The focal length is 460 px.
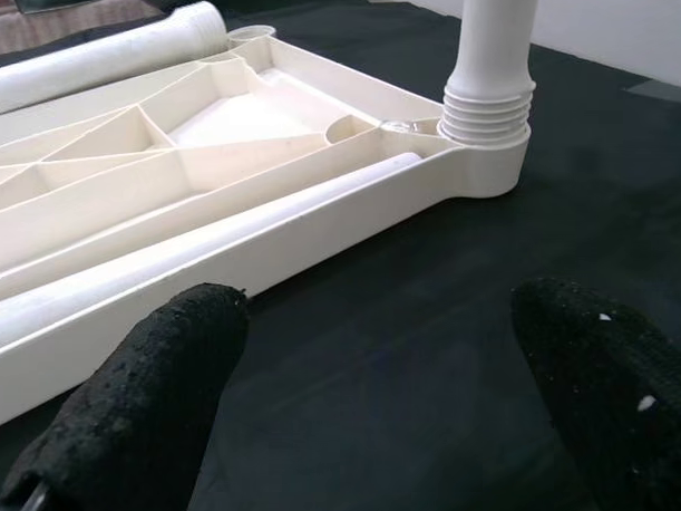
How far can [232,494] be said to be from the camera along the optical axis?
0.520 ft

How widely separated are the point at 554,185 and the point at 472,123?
78 millimetres

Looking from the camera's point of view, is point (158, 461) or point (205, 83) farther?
point (205, 83)

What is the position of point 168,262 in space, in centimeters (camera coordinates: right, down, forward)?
(-7.6, 0.3, 20.4)

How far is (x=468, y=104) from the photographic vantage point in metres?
0.245

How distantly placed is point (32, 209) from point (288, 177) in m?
0.142

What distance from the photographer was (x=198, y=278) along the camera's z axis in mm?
193

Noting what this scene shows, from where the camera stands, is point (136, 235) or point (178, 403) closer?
point (178, 403)

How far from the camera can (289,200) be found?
9.40 inches

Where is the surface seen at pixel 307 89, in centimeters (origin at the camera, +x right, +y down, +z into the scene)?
(-2.9, -14.3, 39.9)

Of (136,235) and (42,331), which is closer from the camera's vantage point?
(42,331)

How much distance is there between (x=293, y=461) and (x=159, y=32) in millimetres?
375

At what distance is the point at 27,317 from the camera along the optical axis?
18.4 centimetres

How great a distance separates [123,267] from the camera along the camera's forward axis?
20.1 cm

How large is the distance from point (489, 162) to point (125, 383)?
0.767 ft

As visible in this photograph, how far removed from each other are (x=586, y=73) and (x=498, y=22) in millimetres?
260

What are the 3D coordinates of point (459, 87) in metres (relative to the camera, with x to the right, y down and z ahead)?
(0.064, -0.090, 0.246)

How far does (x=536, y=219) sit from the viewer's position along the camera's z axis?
26.0cm

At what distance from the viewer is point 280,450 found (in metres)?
0.170

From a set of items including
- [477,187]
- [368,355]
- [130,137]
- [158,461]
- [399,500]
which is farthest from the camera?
[130,137]

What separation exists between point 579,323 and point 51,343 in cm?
17.5

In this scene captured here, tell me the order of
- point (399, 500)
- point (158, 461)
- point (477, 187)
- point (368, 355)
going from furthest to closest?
point (477, 187) > point (368, 355) > point (399, 500) > point (158, 461)

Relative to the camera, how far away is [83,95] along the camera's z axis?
14.65 inches
